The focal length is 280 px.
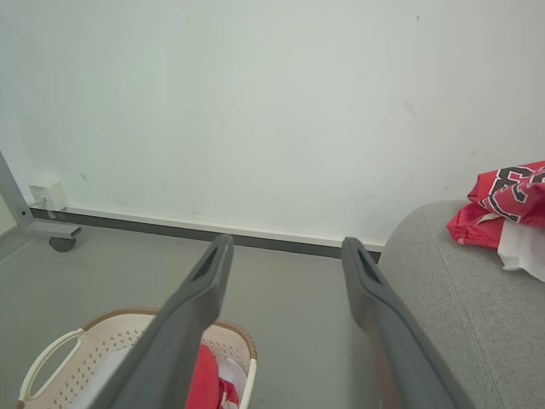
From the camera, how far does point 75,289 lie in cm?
72.1

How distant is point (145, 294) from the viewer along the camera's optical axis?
0.704 metres

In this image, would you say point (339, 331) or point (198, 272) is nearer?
point (198, 272)

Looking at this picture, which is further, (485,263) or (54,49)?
(54,49)

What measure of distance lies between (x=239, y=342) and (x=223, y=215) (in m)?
0.443

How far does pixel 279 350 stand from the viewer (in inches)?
22.03

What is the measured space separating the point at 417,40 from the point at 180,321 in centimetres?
64.4

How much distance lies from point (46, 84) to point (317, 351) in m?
0.948

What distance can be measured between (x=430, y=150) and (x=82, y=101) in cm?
87.5

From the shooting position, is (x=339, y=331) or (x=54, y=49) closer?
(x=339, y=331)

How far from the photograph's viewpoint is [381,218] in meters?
0.715

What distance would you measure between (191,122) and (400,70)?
0.489 meters

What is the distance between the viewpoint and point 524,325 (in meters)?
0.214

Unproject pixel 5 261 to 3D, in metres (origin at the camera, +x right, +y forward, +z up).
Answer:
(-0.779, 0.817, -0.166)

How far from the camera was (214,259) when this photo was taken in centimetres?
9.8

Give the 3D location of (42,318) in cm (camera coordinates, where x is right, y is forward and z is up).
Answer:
(-53.5, 64.2, -26.6)

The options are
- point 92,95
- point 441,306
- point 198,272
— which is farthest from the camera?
point 92,95

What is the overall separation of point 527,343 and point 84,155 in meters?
1.029

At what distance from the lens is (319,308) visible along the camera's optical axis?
25.65 inches

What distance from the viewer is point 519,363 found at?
0.193 m

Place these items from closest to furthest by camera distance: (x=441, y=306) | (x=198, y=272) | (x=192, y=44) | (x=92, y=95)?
(x=198, y=272) → (x=441, y=306) → (x=192, y=44) → (x=92, y=95)

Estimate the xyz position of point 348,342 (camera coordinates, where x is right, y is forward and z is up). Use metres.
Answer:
(0.162, 0.567, -0.296)

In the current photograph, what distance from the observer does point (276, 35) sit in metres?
0.588
